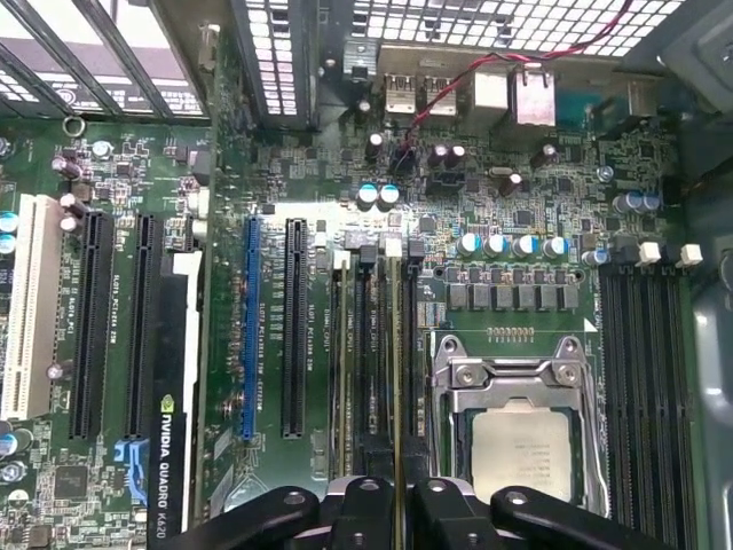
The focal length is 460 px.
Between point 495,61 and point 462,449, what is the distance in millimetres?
160

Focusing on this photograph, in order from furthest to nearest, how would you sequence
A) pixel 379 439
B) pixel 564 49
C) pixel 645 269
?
pixel 645 269, pixel 564 49, pixel 379 439

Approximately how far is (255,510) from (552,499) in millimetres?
69

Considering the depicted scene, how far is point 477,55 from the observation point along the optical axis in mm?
179

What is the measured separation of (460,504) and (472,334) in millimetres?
104

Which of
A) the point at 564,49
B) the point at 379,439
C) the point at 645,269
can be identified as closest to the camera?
the point at 379,439

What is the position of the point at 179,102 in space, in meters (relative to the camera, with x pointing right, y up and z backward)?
(-0.076, 0.073, -0.185)

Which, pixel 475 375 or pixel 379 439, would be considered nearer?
pixel 379 439

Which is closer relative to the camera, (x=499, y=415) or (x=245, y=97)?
(x=245, y=97)

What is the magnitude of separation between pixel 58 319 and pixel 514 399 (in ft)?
0.632

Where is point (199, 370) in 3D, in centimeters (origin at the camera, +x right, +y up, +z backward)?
(-4.5, -2.4, -12.3)

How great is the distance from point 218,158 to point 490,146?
0.134 meters

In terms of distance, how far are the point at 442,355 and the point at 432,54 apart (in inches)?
4.86

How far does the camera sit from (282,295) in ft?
0.638

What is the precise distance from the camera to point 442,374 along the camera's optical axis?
0.196 meters

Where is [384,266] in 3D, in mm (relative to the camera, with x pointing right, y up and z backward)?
(8, 7, -195)

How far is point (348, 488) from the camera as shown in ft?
0.374

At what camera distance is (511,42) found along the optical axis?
0.174 m

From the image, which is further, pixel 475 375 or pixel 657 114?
pixel 657 114

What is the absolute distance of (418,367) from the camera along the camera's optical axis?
0.644 ft

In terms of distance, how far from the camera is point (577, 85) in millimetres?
199

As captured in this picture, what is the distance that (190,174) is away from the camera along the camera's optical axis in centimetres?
19.7

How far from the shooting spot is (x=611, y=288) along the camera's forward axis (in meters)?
0.206
